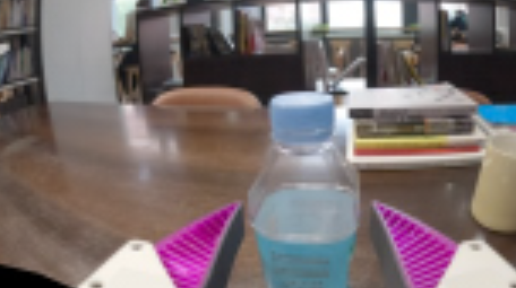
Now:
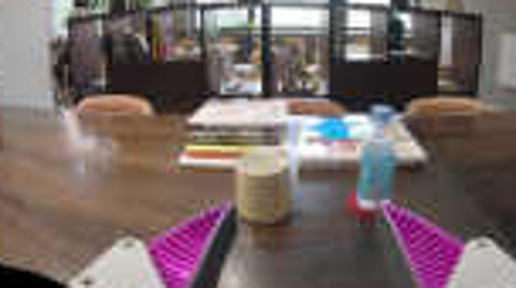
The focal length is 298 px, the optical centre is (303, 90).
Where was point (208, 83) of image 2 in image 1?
[305, 78]
